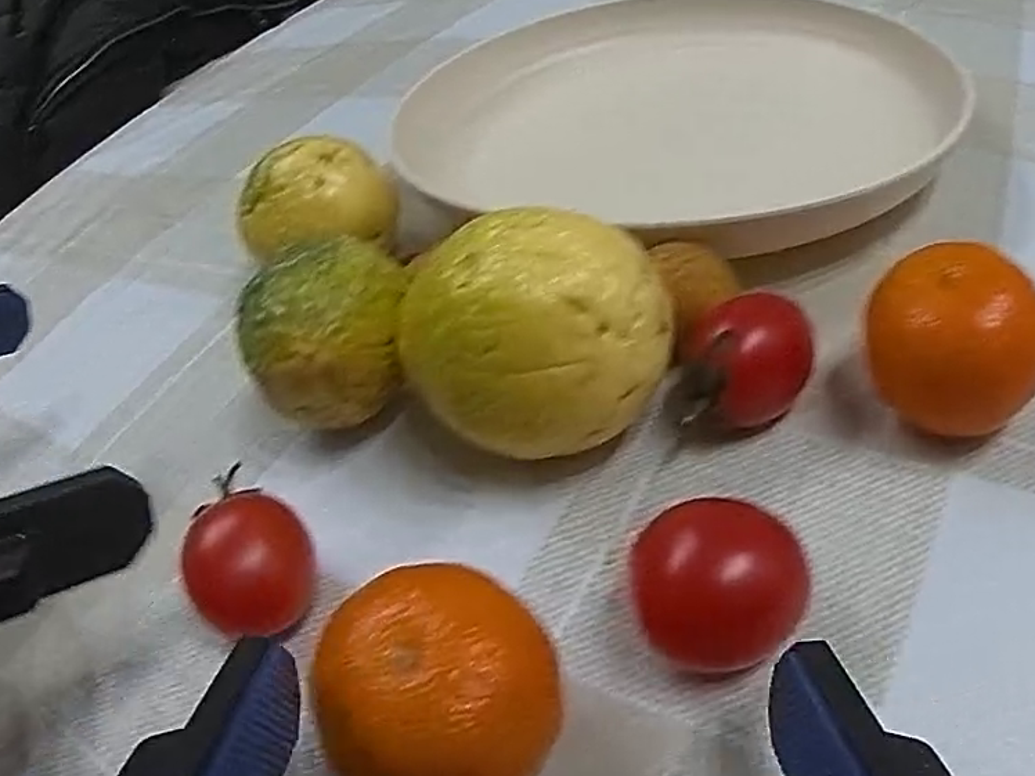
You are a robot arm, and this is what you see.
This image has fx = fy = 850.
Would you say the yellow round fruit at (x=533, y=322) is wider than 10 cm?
no

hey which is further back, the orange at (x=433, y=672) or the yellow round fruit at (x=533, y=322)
yellow round fruit

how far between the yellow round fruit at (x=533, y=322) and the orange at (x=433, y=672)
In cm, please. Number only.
6.8

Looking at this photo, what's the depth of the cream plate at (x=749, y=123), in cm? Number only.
28.2

